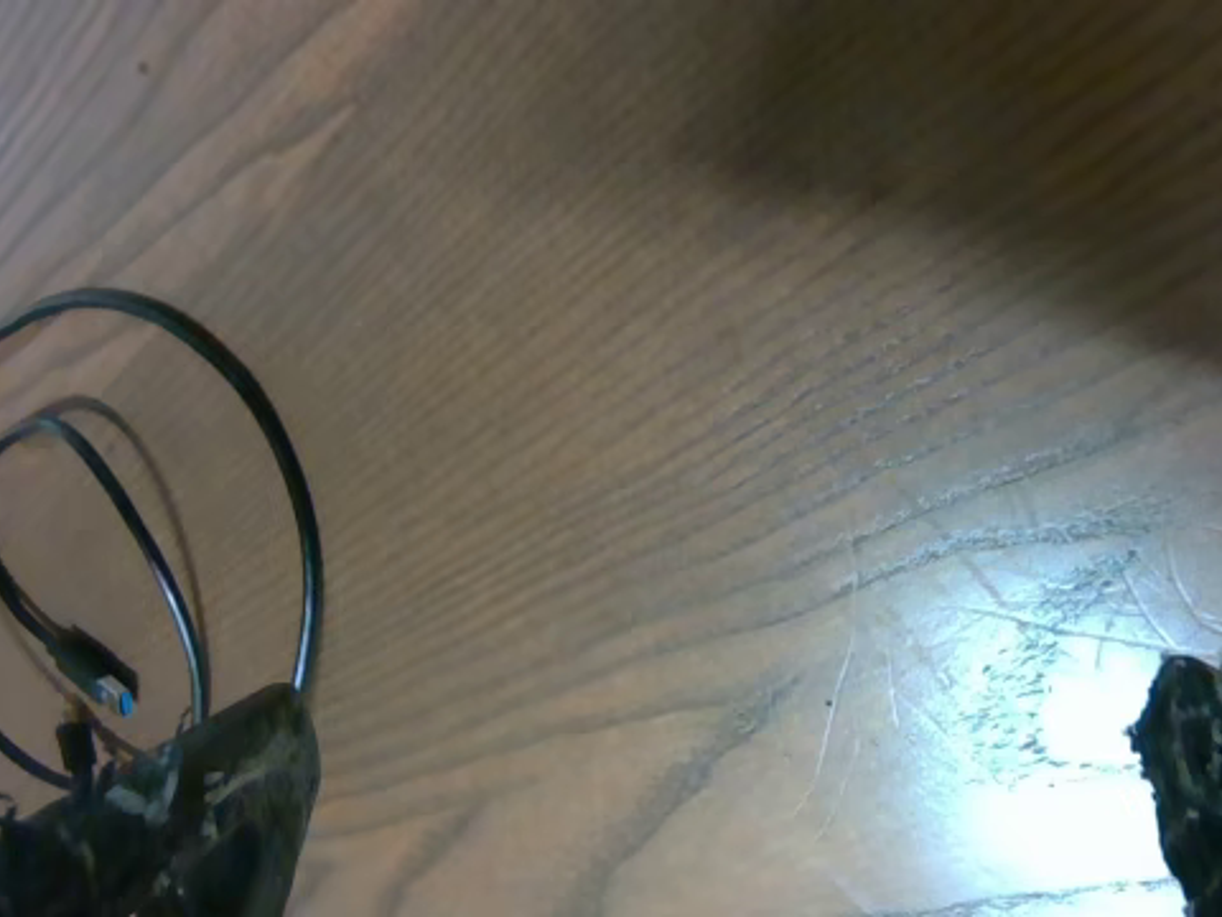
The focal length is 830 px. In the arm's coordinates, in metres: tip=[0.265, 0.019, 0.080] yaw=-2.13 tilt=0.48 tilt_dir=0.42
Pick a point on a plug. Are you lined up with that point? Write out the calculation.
Plug: pixel (98, 673)
Spot straight below the gripper: (877, 551)
Offset right in the picture ~ -0.295 m
Offset up in the picture ~ -0.084 m
Picture right, in the arm's axes = (cos(yaw), sin(yaw)) = (cos(-2.13), sin(-2.13)) = (-0.531, -0.848)
Picture up, in the arm's axes = (-sin(yaw), cos(yaw)) = (0.848, -0.531)
Move = offset right * picture right + offset up * picture up = -0.295 * (-0.531, -0.848) + (-0.084) * (0.848, -0.531) = (0.085, 0.295) m
Goal = tip + move = (0.265, 0.019) + (0.085, 0.295) = (0.350, 0.314) m
Length of the move = sqrt(0.085**2 + 0.295**2) = 0.307 m
Lined up (within 0.02 m)? 0.307 >= 0.02, so no
